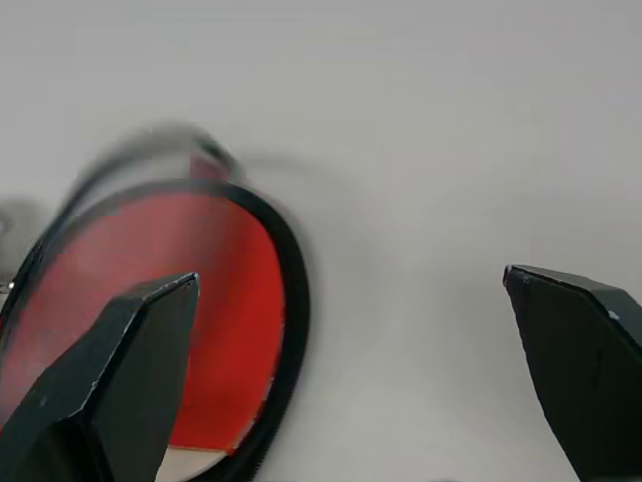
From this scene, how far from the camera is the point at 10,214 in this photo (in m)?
0.274

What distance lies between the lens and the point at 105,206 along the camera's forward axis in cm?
25.0

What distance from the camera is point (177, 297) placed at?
0.296 feet

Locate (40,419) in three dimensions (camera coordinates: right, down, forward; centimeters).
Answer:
(-3.5, 2.2, 5.6)

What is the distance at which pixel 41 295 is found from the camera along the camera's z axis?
23.1 centimetres

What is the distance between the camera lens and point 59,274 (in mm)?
235

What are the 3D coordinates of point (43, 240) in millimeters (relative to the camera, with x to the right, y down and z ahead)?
(-158, 0, 255)

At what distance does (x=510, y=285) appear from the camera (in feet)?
0.341

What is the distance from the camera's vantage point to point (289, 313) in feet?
0.706

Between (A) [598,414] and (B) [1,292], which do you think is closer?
(A) [598,414]

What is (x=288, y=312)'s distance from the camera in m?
0.215

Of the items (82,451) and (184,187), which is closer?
(82,451)

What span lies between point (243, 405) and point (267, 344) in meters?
0.027

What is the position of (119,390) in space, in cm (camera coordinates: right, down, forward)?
(-2.8, 2.1, 6.4)

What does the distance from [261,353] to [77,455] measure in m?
0.147

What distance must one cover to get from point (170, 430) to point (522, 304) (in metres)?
0.074

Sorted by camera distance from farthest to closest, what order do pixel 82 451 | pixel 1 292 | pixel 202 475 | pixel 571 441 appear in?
pixel 1 292 > pixel 202 475 > pixel 571 441 > pixel 82 451

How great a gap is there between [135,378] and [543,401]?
7.3 centimetres

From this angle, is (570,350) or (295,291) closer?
(570,350)

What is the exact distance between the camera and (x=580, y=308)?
7.8 centimetres

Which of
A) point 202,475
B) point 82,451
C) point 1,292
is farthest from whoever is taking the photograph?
point 1,292

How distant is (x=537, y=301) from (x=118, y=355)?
76 mm

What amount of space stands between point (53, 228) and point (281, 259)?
0.137 m
